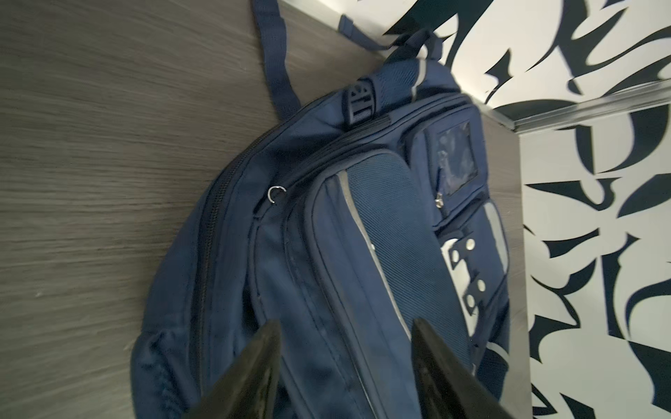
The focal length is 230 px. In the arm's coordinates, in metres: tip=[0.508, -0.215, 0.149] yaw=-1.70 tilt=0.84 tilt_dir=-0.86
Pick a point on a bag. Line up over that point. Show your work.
Bag: pixel (341, 234)
Going straight down, the gripper lands at: (274, 297)
Gap right in the picture ≈ 0.046 m
Gap up in the picture ≈ 0.036 m
Picture right, in the arm's axes = (cos(yaw), sin(yaw)) = (cos(-1.70), sin(-1.70)) = (-0.129, -0.992)
Picture up, in the arm's axes = (-sin(yaw), cos(yaw)) = (0.992, -0.129)
Move = gap right * picture right + gap up * picture up = 0.046 * (-0.129, -0.992) + 0.036 * (0.992, -0.129) = (0.030, -0.050) m
New position = tip + move = (0.508, -0.215) + (0.030, -0.050) = (0.538, -0.265) m
Distance to move = sqrt(0.030^2 + (-0.050)^2) = 0.058 m
Lined up before the move (within 0.02 m)? 0.058 >= 0.02, so no
